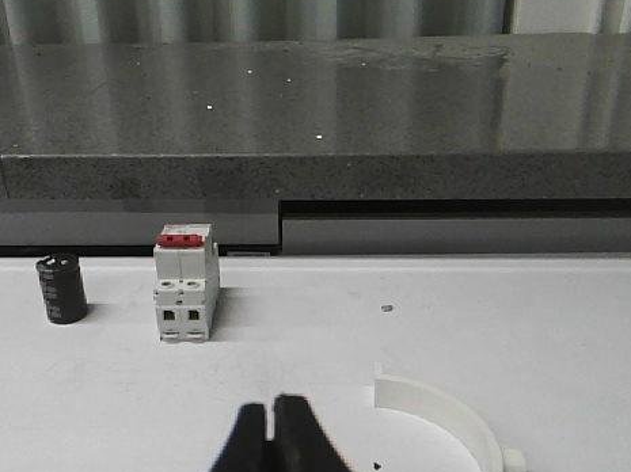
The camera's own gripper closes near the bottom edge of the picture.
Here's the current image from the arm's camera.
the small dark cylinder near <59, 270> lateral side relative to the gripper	left
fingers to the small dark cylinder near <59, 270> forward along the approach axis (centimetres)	35.3
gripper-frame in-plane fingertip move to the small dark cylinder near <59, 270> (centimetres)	left by 15.6, then down by 10.0
